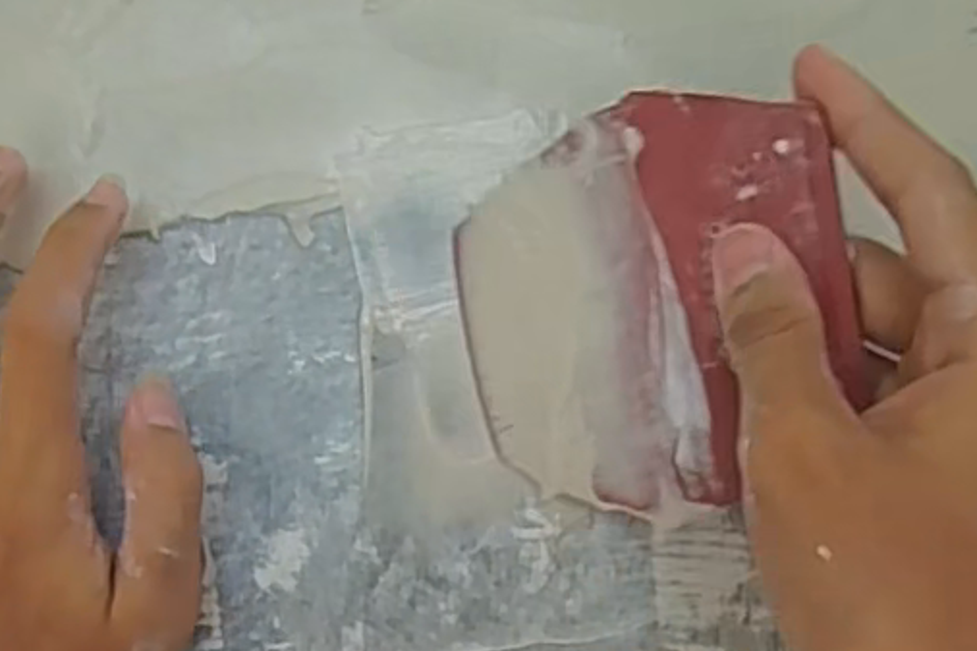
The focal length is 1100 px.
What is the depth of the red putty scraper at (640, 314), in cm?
26.9
